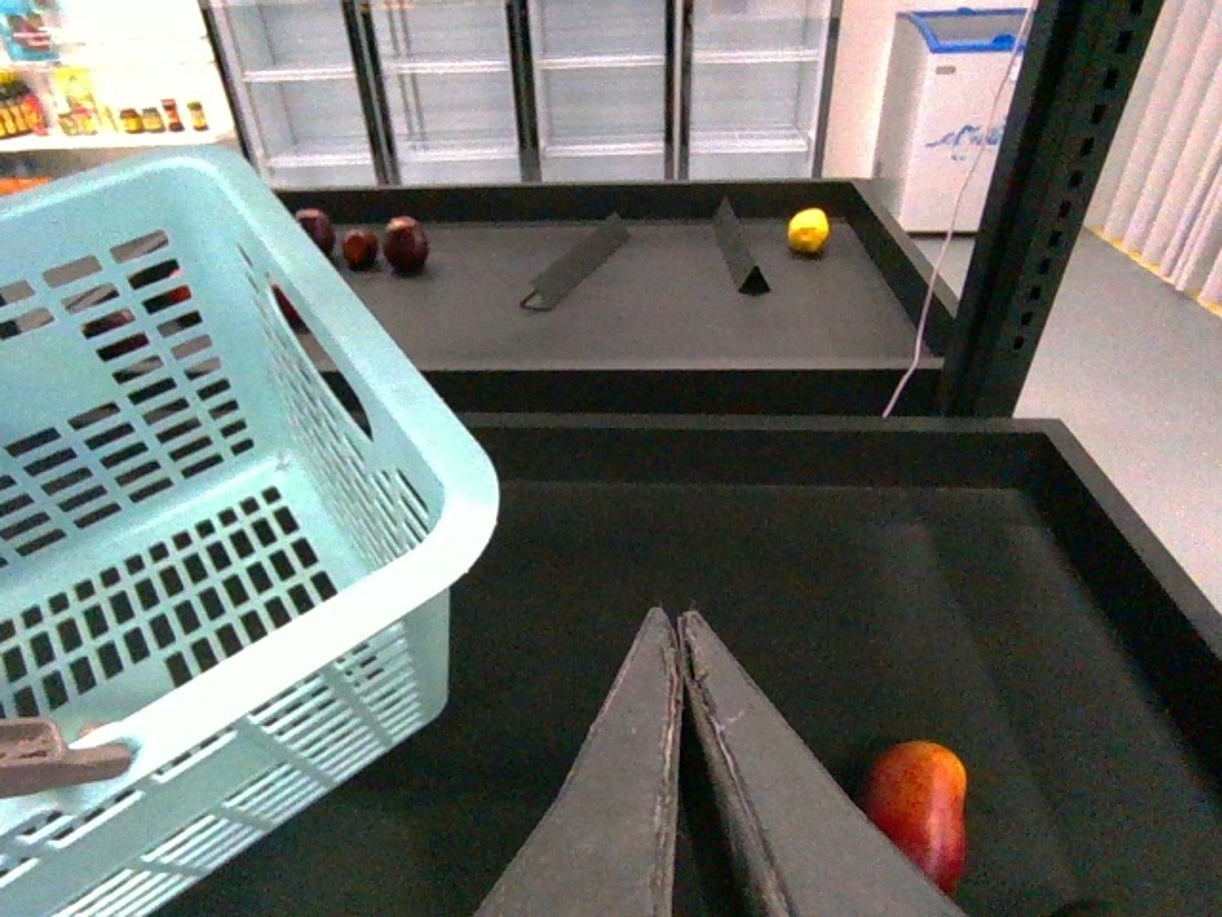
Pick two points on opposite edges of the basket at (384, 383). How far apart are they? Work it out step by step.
Actual size ≈ 29.6 cm
Edge pixels: (250, 165), (250, 845)
Size in pixels = 845 - 165 = 680 px
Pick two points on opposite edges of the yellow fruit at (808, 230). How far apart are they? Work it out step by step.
Actual size ≈ 8.1 cm
Edge pixels: (808, 209), (808, 256)
Size in pixels = 256 - 209 = 47 px
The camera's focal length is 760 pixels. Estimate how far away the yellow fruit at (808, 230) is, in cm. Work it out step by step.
Depth = focal length × actual size / size in pixels = 760 × 8.1 / 47 = 131.0 cm
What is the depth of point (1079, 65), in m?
0.593
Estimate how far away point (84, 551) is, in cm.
42.4
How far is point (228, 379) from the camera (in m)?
0.421
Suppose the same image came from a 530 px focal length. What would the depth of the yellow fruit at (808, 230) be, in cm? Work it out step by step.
Depth = focal length × actual size / size in pixels = 530 × 8.1 / 47 = 91.3 cm
